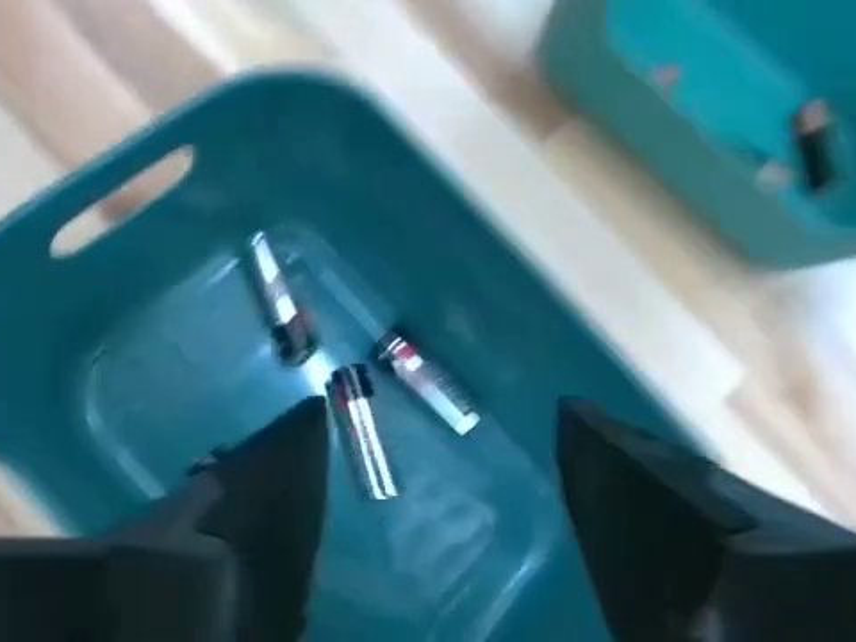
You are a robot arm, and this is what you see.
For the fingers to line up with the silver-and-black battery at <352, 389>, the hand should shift 23 millimeters to the left.
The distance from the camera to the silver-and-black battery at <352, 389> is 224 millimeters.
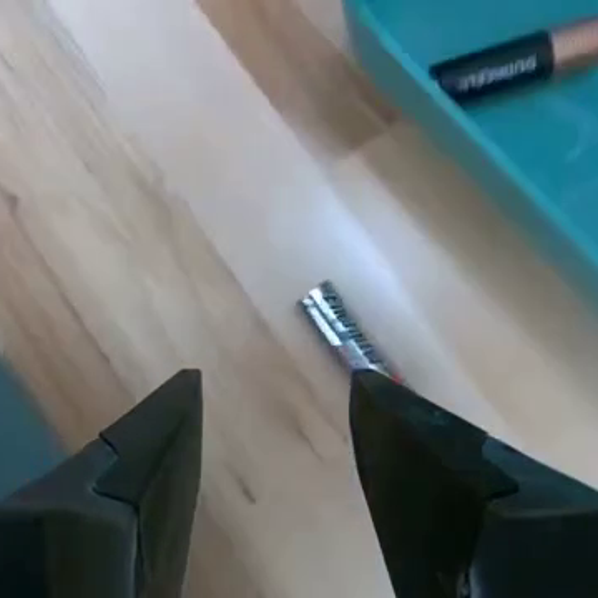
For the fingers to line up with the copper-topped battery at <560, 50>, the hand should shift 86 millimeters to the right.
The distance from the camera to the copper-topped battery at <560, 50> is 152 millimeters.
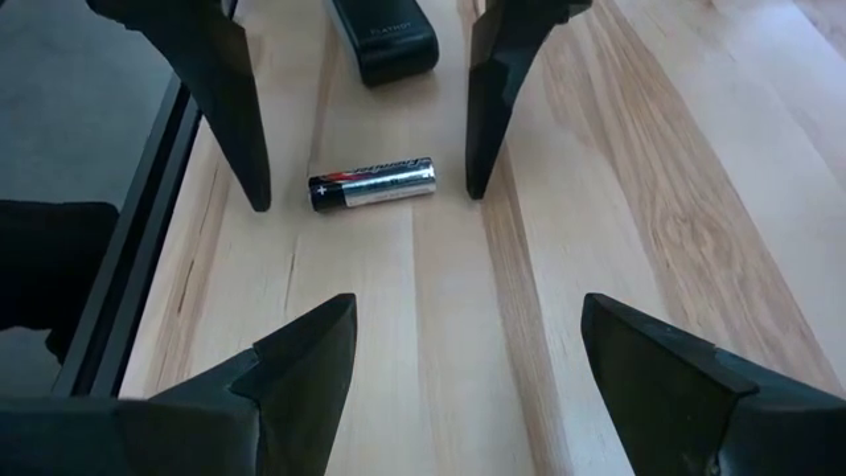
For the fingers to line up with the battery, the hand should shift 24 millimeters to the left.
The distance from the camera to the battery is 171 millimeters.
